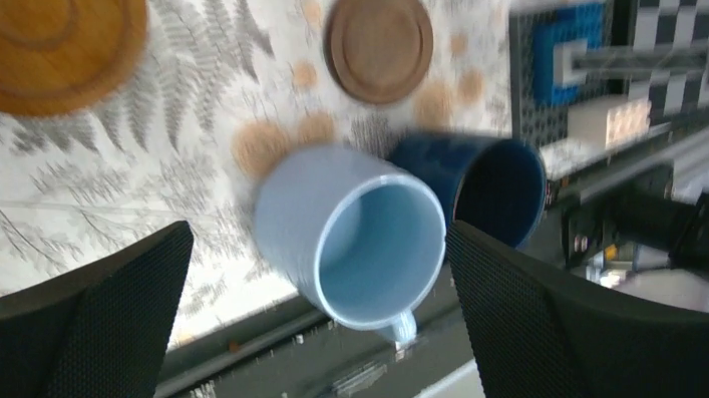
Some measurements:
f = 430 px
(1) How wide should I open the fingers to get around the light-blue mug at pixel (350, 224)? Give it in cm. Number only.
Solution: 12.4
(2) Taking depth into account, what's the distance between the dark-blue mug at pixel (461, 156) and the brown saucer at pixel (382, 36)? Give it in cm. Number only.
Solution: 10.3
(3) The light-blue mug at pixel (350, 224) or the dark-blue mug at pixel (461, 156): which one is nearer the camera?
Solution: dark-blue mug
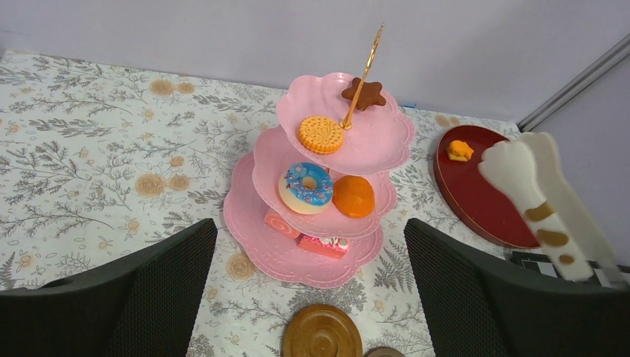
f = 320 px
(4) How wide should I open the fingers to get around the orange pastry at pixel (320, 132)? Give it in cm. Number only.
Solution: 4.7
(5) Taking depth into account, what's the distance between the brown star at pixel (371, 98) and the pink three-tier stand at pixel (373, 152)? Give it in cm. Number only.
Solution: 7.1
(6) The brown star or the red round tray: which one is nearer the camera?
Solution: brown star
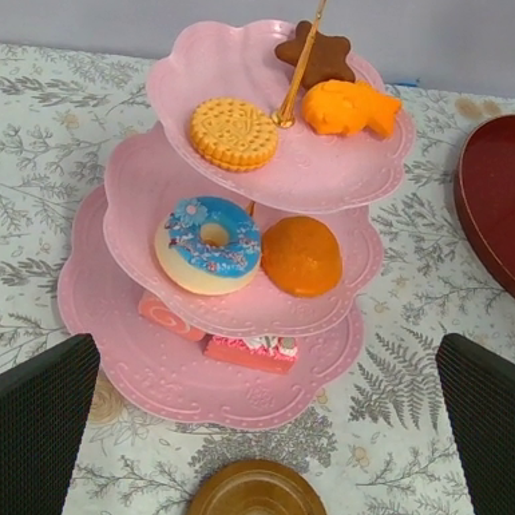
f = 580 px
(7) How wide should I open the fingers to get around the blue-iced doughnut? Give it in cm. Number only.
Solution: 6.6
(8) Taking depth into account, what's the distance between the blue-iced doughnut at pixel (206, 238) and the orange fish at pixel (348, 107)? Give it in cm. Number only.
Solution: 12.1
